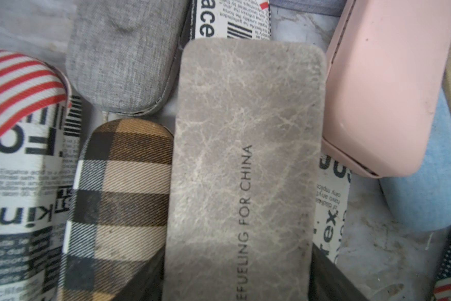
1. left/right + up/down from the tool axis to the grey-brown leather-look case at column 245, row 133
right 0.002 meters / up 0.062 meters
2. Robot self-check: advance 0.02 meters in gripper direction; still short of the grey-brown leather-look case? Return a boolean.
false
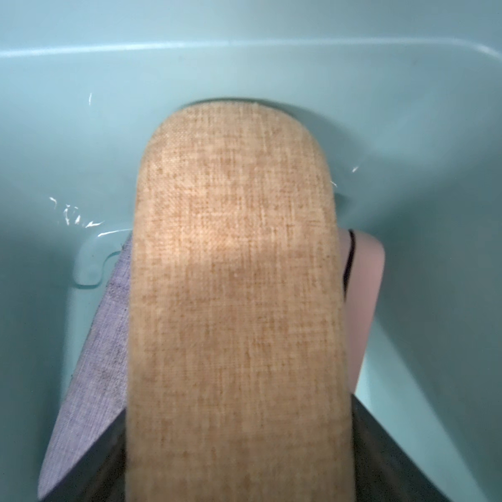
3. left/right + up/down from the tool axis to the tan case at column 236, row 269
left 0.003 meters / up 0.051 meters
4. Robot self-check: advance 0.03 meters in gripper direction; still short of the lilac case at column 106, row 330? Return a boolean.
true
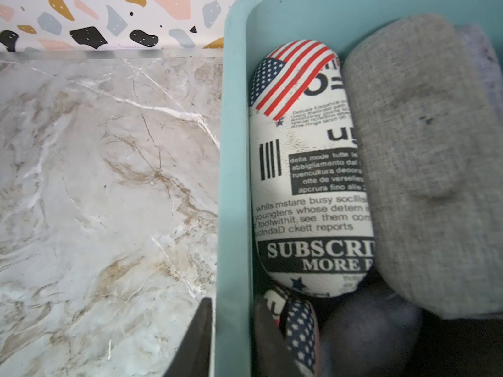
5. left/right + up/down from the tool axis to the grey fabric case at column 445, row 170
right 0.095 meters / up 0.052 meters
6. Robot self-check: advance 0.064 meters in gripper direction; still short of the newspaper-print case at column 303, row 183? Return a boolean.
false
